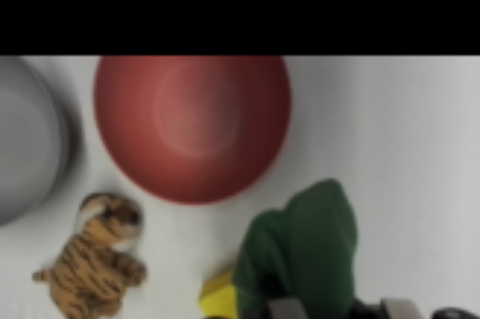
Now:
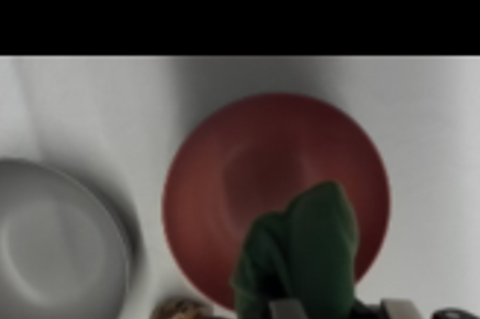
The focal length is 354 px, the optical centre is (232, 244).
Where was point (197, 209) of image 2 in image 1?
[132, 108]
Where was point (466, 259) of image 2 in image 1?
[369, 188]
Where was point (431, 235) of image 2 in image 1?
[340, 162]
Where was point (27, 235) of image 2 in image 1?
out of view
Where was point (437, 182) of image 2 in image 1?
[347, 114]
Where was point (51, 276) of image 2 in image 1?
out of view
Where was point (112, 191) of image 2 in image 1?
[60, 87]
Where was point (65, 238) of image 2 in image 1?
[13, 125]
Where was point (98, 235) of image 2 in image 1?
[43, 126]
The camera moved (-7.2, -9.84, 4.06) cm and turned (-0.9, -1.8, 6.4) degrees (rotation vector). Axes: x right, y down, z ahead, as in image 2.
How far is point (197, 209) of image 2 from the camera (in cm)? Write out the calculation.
Same point in image 1: (132, 108)
Lens distortion: small
Corrected for the turn = (132, 108) rotated by (0.9, 1.8, -6.4) degrees = (129, 114)
Parallax in y = 114 - 209 = -95 px
Pixels from centre = 114 - 244 = -130 px
Depth = (focal length * move down - pixels from centre * move ahead) / parallax = (354 * (-9.84) - (-130) * 4.06) / (-95) = (-3483.36 - (-527.8)) / (-95) = -2955.56 / (-95) = 31.1 cm
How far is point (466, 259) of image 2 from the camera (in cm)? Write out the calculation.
Same point in image 1: (369, 188)
Lens distortion: small
Corrected for the turn = (369, 188) rotated by (0.9, 1.8, -6.4) degrees = (375, 166)
Parallax in y = 166 - 259 = -93 px
Pixels from centre = 166 - 244 = -78 px
Depth = (focal length * move down - pixels from centre * move ahead) / parallax = (354 * (-9.84) - (-78) * 4.06) / (-93) = (-3483.36 - (-316.68)) / (-93) = -3166.68 / (-93) = 34.1 cm
